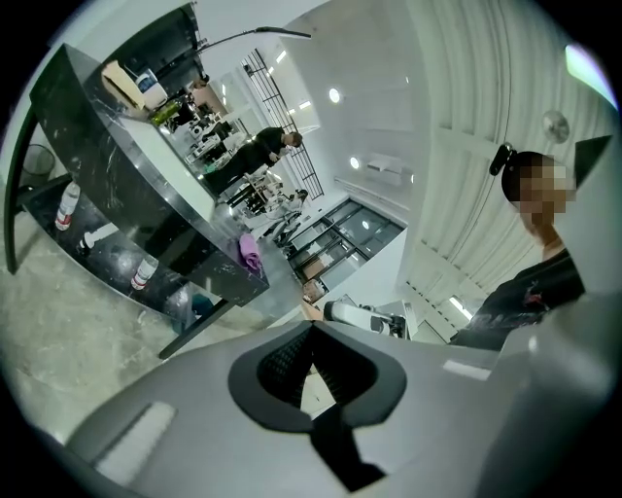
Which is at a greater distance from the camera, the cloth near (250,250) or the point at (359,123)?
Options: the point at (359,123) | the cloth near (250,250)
the point at (359,123)
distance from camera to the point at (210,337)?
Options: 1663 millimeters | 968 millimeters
968 millimeters
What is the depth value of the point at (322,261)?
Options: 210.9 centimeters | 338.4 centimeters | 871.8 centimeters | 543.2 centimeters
543.2 centimeters
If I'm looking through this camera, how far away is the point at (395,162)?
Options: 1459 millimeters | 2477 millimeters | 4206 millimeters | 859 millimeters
4206 millimeters
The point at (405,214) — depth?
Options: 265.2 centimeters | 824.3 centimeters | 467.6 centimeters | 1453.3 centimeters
467.6 centimeters
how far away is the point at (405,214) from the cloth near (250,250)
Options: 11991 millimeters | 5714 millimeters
5714 millimeters
